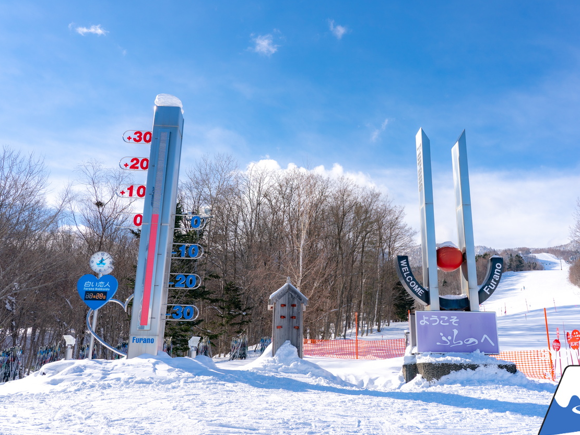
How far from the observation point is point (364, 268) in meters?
32.5

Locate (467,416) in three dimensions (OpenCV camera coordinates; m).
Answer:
(2.37, 2.67, 5.30)

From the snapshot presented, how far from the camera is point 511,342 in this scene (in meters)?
19.7

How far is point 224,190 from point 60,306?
11308 mm

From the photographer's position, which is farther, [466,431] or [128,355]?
[128,355]

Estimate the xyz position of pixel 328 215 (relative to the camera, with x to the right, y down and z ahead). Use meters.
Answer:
(2.76, -0.10, 28.59)

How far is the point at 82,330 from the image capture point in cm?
2252

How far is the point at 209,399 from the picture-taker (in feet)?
19.1

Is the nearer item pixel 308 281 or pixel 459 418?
pixel 459 418

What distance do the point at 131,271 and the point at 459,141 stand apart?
63.7 ft

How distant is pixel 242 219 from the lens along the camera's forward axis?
2728 centimetres

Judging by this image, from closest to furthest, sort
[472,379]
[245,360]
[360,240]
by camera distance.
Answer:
[472,379], [245,360], [360,240]

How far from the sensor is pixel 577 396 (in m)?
2.90

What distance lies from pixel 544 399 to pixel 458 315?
297 centimetres

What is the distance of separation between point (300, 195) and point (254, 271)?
16.1ft

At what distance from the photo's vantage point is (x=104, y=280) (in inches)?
377

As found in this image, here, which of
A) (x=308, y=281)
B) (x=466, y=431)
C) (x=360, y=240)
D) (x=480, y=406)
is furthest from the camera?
(x=360, y=240)

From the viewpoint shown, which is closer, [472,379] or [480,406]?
[480,406]

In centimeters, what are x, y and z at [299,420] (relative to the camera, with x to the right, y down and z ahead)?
(11, 240, 476)

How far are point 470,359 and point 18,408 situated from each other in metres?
8.40

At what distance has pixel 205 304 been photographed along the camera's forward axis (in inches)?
861

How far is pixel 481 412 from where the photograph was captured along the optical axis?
218 inches

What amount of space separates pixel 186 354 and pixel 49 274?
339 inches
